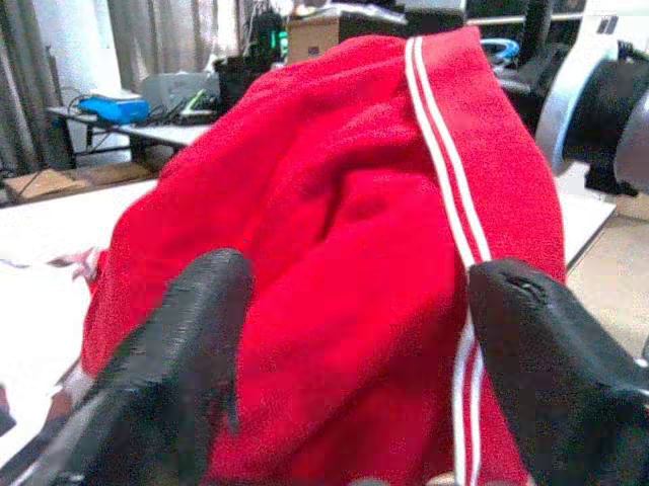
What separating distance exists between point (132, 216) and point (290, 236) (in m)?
0.085

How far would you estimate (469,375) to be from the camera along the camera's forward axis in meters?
0.129

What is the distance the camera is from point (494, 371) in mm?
87

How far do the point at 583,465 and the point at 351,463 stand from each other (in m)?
0.089

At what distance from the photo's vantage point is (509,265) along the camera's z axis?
88 mm

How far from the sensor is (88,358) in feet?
0.708

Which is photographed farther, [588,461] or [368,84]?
[368,84]

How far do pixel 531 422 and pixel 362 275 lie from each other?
7.0cm

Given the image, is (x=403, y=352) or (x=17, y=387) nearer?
(x=403, y=352)

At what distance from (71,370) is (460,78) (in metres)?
0.254

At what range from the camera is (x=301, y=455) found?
134mm

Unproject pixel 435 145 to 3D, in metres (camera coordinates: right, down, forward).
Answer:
(0.042, -0.038, 0.160)

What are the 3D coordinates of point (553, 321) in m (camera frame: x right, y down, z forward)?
(0.037, 0.013, 0.068)

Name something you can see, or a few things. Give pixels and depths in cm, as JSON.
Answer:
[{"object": "red cloth", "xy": [335, 244], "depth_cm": 14.1}]

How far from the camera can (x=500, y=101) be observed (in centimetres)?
17.2

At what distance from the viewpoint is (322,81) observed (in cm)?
20.5

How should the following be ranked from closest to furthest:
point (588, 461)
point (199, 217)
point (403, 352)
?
point (588, 461) → point (403, 352) → point (199, 217)

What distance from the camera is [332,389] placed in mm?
130
